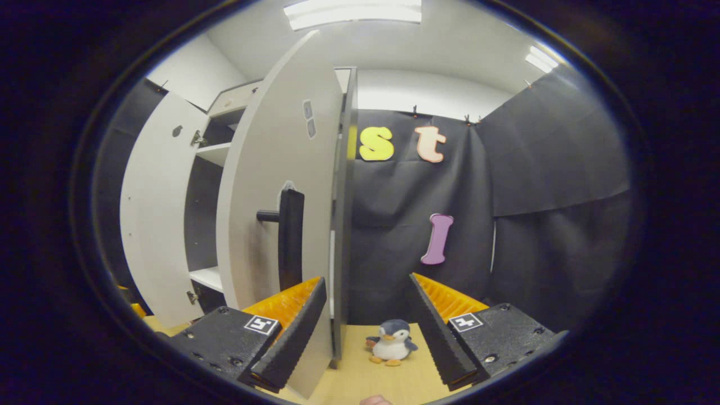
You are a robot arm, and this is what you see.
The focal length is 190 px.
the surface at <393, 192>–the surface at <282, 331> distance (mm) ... 848
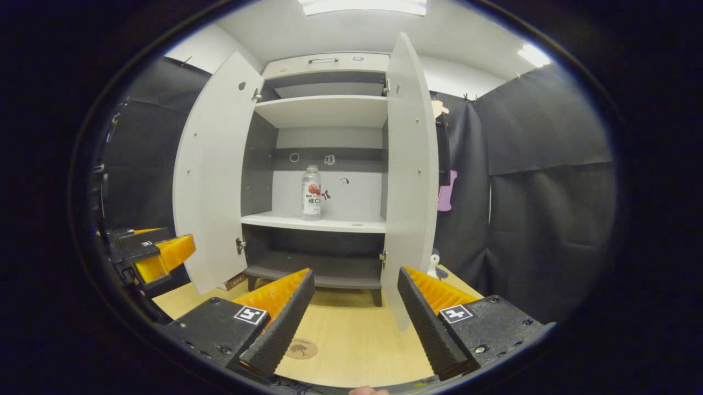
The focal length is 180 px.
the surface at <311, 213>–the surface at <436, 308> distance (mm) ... 526
